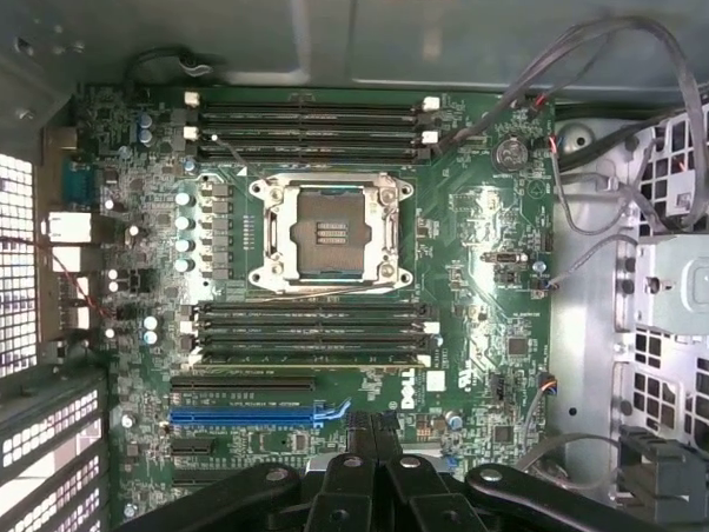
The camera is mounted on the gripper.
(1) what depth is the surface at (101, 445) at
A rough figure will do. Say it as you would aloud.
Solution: Twenty-eight centimetres.
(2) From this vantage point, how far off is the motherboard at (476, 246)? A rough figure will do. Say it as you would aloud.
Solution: Thirty centimetres.
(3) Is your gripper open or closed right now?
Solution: The gripper is closed, with its fingertips together.
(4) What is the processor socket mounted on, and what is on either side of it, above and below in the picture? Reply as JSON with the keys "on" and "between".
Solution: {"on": "green motherboard", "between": "two banks of memory slots"}
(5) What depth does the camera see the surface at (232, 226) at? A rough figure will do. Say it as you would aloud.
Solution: Twenty-nine centimetres.
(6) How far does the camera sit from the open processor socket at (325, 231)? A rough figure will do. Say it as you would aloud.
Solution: Twenty-nine centimetres.
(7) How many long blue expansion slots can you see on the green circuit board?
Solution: Just one
